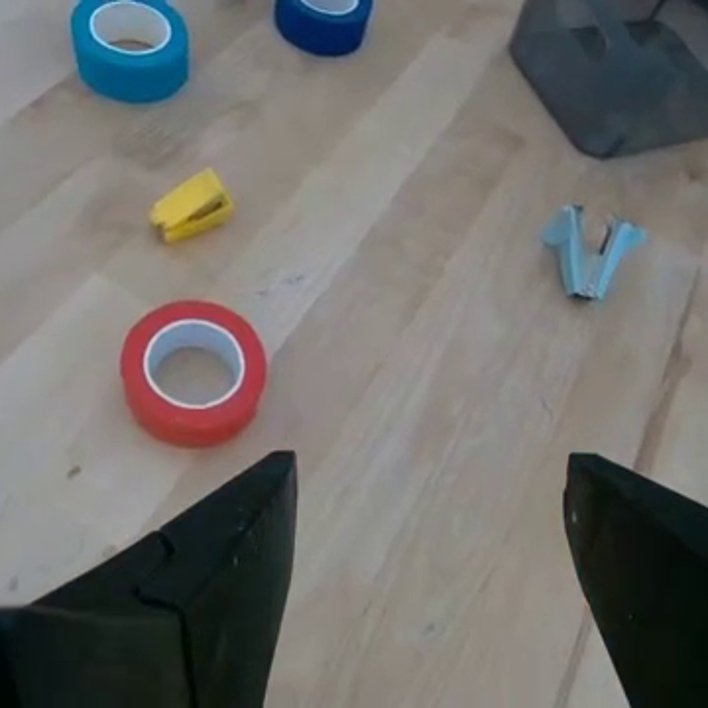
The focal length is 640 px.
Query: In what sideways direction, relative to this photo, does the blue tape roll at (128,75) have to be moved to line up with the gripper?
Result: right
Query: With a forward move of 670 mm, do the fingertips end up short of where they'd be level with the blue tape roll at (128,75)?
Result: nope
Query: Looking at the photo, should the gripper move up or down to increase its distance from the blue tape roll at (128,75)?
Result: down
